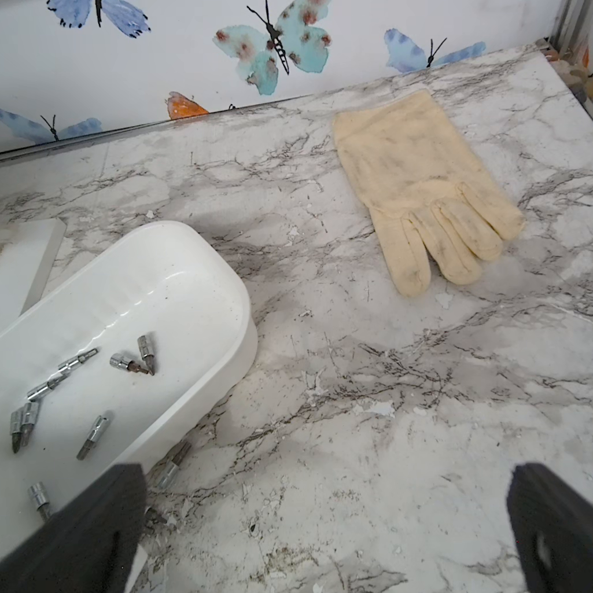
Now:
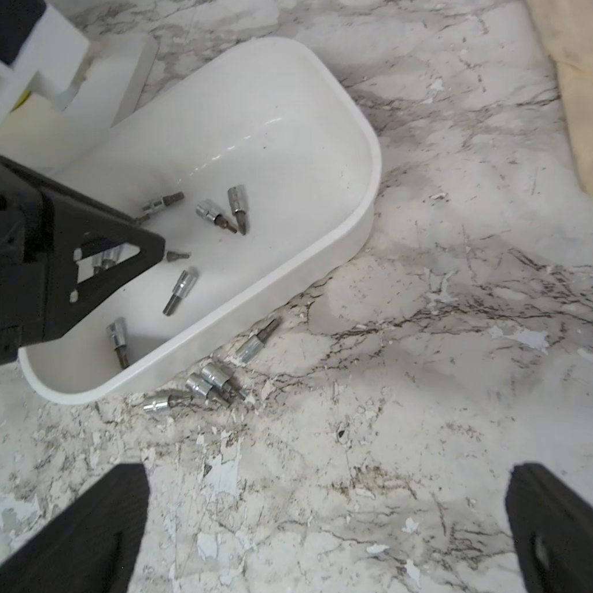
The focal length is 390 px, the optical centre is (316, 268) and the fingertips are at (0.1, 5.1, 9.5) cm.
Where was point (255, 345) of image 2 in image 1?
[172, 469]
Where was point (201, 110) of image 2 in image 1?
[107, 281]
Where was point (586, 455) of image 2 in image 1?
[431, 488]
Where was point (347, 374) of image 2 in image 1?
[252, 474]
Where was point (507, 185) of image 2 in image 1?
[351, 297]
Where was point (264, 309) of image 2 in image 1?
[178, 432]
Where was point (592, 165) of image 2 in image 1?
[400, 275]
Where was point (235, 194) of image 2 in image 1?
[144, 341]
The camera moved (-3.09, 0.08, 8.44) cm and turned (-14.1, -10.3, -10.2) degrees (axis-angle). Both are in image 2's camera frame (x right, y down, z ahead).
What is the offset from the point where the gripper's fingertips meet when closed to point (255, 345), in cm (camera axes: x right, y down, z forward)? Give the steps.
In image 1: (172, 469)
Lens distortion: small
With the camera's turn undone = (172, 469) rotated by (14.1, 10.3, 10.2) degrees = (235, 334)
Parallax in x = 235 − 255 = -20 px
Pixels from centre = 235 − 316 = -81 px
Depth = (focal length × move right − pixels from centre × move ahead) ÷ parallax = (390 × (-3.09) − (-81) × 8.44) ÷ (-20) = (-1205.1 − (-683.64)) ÷ (-20) = -521.46 ÷ (-20) = 26.1 cm
Right of the camera ≈ -4.1 cm
Down from the camera ≈ 4.9 cm
Offset = (right, down, depth) − fingertips = (-4.1, 4.9, 26.1) − (0.1, 5.1, 9.5) = (-4.2, -0.2, 16.6) cm
Is that point where the fingertips would close? no
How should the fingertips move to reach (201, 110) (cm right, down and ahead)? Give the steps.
In image 1: (107, 281)
Lens distortion: small, but non-square pixels can throw off triangulation
Depth ≈ 29.3 cm
Right of the camera ≈ -8.7 cm
Down from the camera ≈ -11.1 cm
Offset = (right, down, depth) − fingertips = (-8.7, -11.1, 29.3) − (0.1, 5.1, 9.5) = (-8.8, -16.2, 19.8) cm
Is that point where the fingertips would close? no
